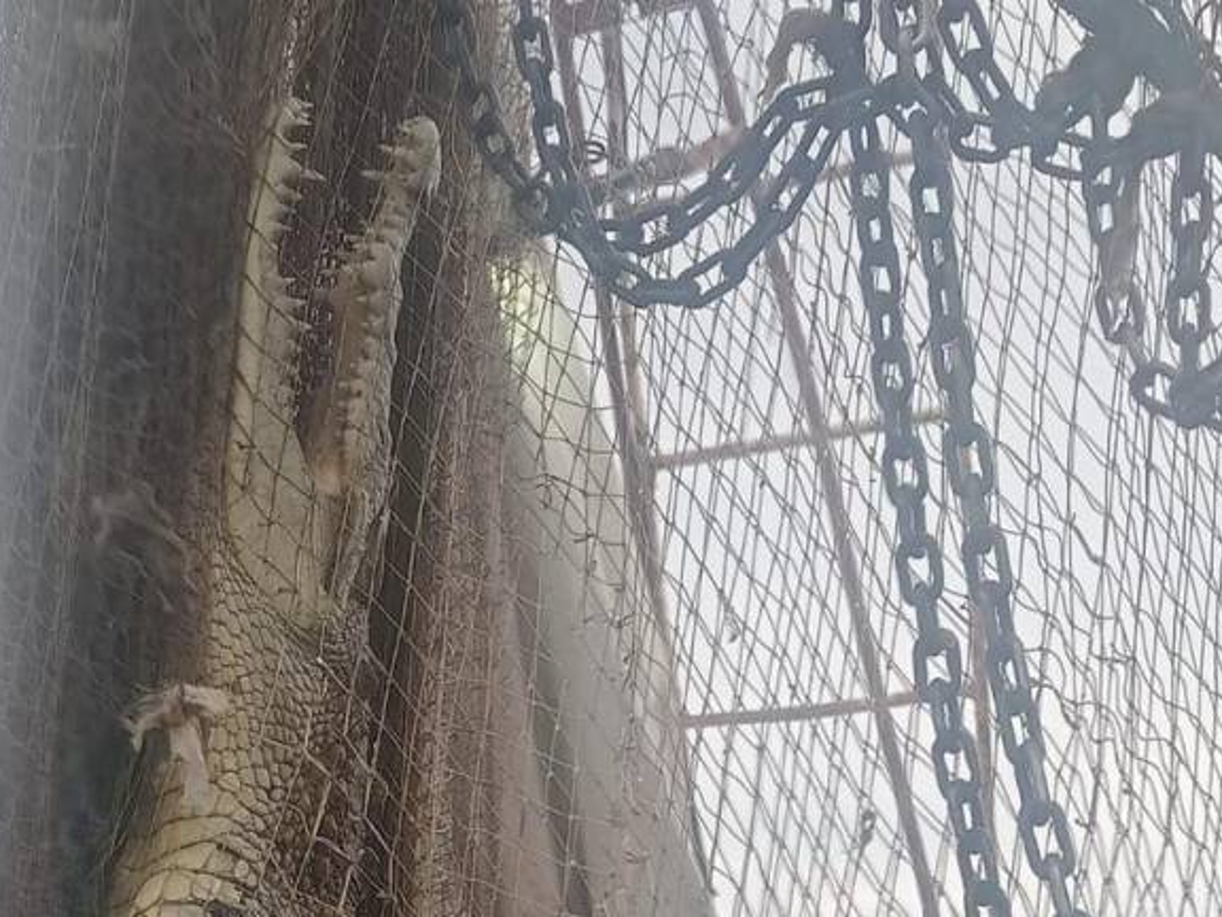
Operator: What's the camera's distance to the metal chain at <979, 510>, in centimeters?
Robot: About 296 centimetres.
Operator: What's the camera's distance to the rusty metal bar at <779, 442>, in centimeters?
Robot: About 353 centimetres.
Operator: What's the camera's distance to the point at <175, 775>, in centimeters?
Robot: About 314 centimetres.
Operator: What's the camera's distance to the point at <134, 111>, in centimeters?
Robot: About 323 centimetres.
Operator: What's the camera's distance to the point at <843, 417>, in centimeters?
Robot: About 346 centimetres.
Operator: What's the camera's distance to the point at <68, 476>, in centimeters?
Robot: About 320 centimetres.
